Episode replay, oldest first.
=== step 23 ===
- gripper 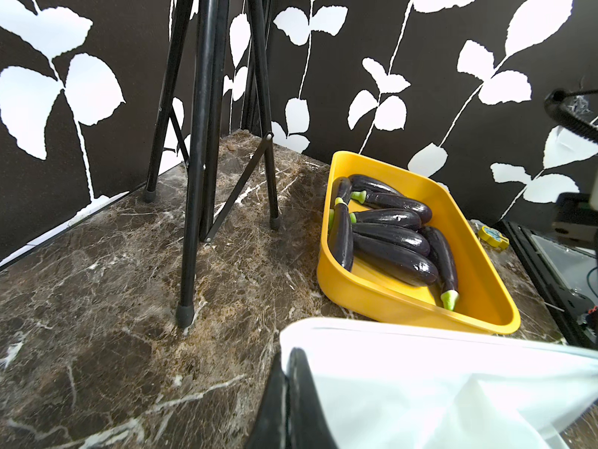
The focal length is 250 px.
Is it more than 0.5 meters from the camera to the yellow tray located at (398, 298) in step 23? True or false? false
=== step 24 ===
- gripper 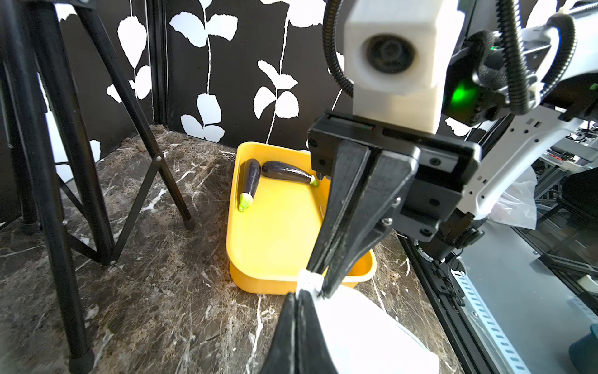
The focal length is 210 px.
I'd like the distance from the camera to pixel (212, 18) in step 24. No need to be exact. 0.54 meters, roughly.
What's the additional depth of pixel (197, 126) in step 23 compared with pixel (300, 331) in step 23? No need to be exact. That's about 0.11 meters.
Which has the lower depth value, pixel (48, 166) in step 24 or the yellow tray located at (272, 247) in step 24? Closer: pixel (48, 166) in step 24
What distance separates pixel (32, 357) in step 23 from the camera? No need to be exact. Approximately 0.21 meters.
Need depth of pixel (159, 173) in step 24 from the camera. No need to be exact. Depth: 0.28 meters.
